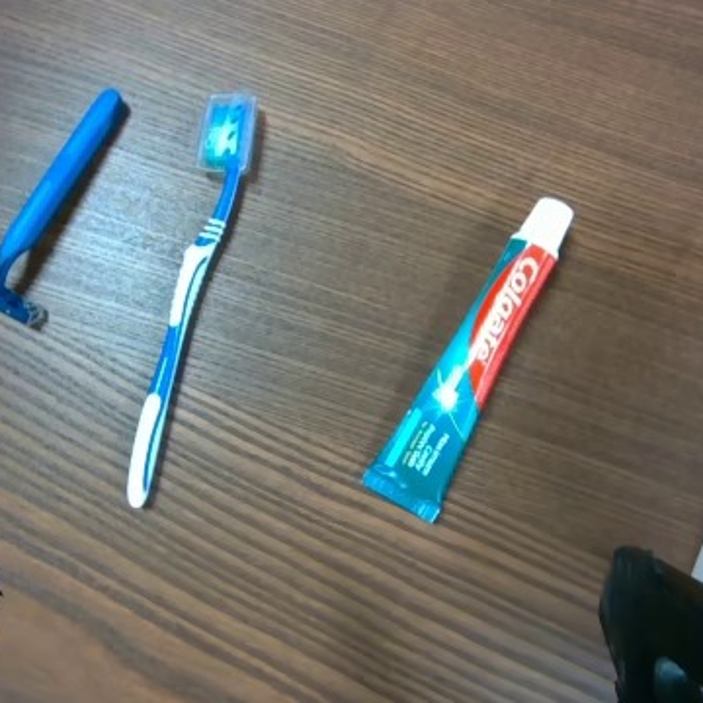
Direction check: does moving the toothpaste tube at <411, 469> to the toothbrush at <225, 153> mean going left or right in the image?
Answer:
Left.
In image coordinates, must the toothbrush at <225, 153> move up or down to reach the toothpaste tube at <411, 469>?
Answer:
Down.
